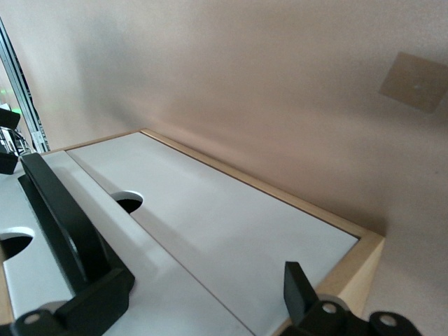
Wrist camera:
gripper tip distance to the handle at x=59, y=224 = 0.090 metres
